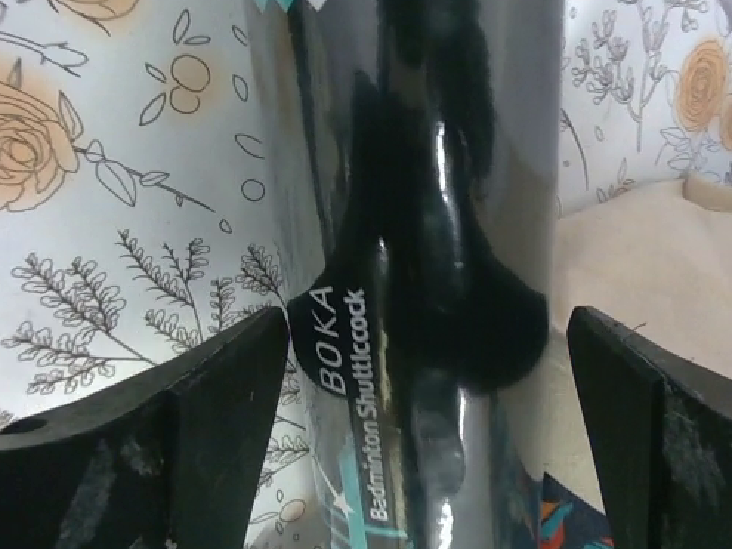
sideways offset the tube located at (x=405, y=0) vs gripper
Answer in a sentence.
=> Seen from the wrist camera, the tube is offset from the fingertips by 2 mm to the left.
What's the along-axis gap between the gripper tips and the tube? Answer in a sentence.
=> Along the gripper's pointing direction, the tube lies ahead of the fingertips by 10 mm.
